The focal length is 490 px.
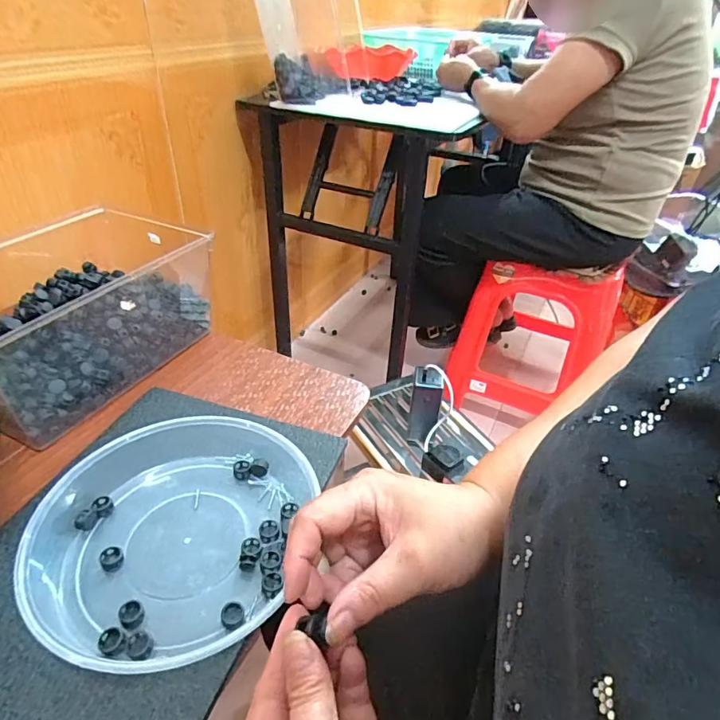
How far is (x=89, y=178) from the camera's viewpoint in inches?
36.34

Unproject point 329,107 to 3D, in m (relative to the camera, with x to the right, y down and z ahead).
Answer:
(-0.066, -0.544, 1.047)

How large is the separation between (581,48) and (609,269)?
1.475ft

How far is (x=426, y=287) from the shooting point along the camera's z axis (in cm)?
124.4

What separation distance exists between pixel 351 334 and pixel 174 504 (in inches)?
50.25

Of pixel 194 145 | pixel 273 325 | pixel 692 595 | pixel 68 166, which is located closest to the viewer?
pixel 692 595

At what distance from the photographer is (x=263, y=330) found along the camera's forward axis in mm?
1533

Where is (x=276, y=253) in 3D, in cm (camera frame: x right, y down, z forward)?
(-26.1, -33.3, 152.3)

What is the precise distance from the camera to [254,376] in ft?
2.093

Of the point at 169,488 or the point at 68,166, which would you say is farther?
the point at 68,166

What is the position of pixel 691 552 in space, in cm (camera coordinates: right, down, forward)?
(9.6, 5.6, 14.1)

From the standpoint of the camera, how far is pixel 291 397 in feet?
1.966

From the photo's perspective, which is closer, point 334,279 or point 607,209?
point 607,209

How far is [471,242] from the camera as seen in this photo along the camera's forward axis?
3.583ft

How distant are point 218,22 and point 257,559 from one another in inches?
50.42

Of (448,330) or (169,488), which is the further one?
(448,330)

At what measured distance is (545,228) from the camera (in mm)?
1030

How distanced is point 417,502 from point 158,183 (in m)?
1.036

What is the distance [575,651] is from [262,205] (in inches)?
54.87

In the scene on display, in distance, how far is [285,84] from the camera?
108.5 cm

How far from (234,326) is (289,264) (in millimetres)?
774

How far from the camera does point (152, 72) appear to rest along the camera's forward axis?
1.031 m

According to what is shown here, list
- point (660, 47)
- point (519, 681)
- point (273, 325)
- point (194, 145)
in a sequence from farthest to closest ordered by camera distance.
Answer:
point (273, 325) → point (194, 145) → point (660, 47) → point (519, 681)
